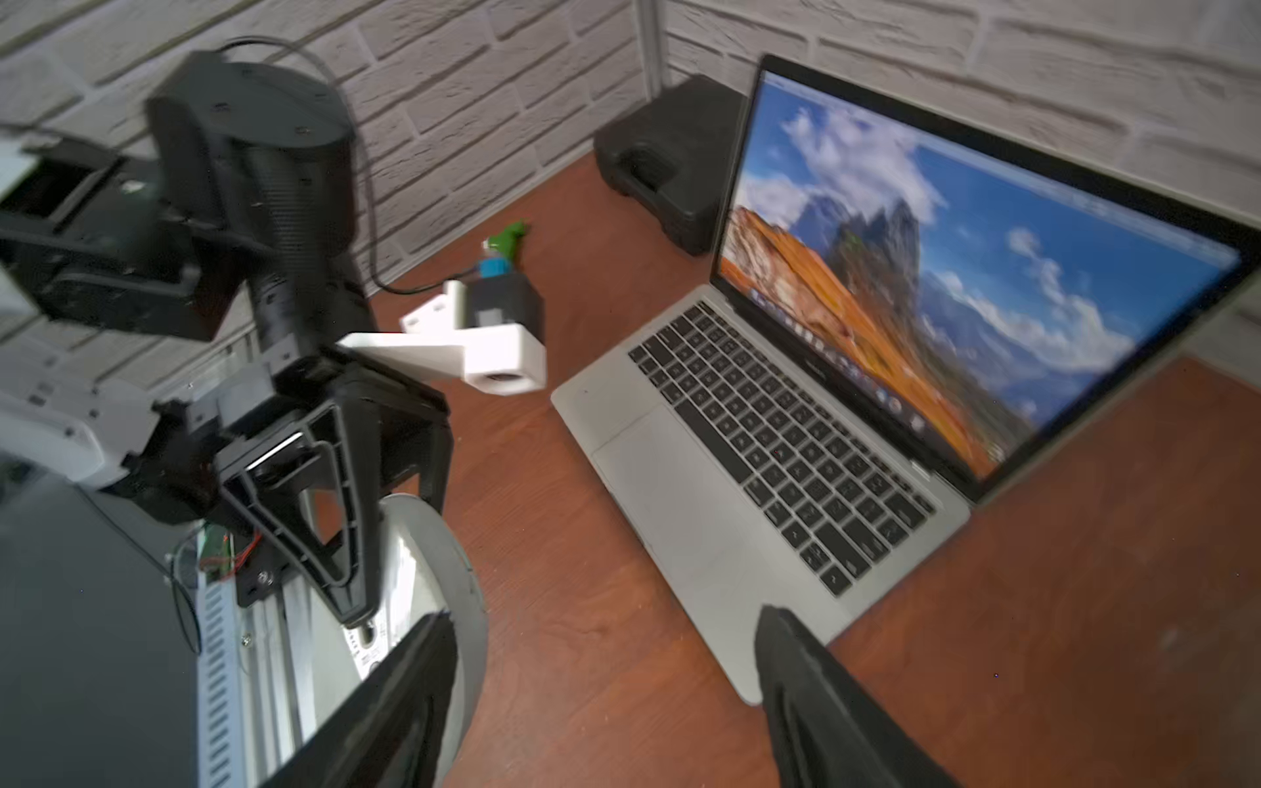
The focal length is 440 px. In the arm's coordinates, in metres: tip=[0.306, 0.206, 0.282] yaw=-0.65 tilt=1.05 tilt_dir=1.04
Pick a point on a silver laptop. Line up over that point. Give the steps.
Silver laptop: pixel (948, 285)
Where the gripper would land: (686, 677)
Error right in the picture ≈ 0.193 m
Error up in the picture ≈ 0.198 m
Picture right, in the arm's axes = (cos(yaw), sin(yaw)) = (cos(-0.65), sin(-0.65)) = (0.796, -0.605)
Picture up, in the arm's axes = (-sin(yaw), cos(yaw)) = (0.605, 0.796)
Move = error right * picture right + error up * picture up = 0.193 * (0.796, -0.605) + 0.198 * (0.605, 0.796) = (0.273, 0.041) m
New position = tip + move = (0.306, 0.206) + (0.273, 0.041) = (0.579, 0.247) m
Length of the move = sqrt(0.273^2 + 0.041^2) = 0.276 m
Lined up to begin with (within 0.02 m)? 0.276 >= 0.02, so no
